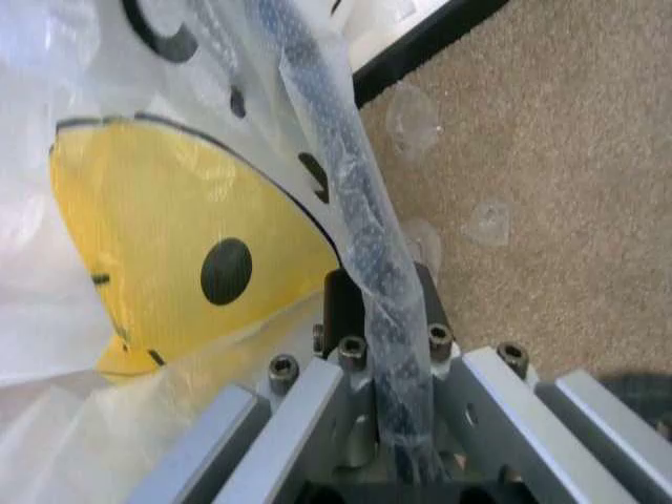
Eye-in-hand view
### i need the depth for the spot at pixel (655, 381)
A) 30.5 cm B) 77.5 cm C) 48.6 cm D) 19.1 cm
A

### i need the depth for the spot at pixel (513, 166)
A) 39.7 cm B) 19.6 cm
A

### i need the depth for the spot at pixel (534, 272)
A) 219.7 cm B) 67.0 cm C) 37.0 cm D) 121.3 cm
C

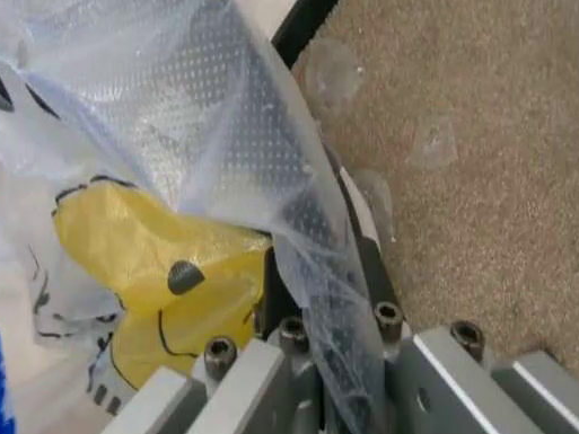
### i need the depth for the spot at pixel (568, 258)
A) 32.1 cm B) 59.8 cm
A

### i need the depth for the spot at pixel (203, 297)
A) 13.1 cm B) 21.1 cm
A

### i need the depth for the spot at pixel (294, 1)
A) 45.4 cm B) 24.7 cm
A

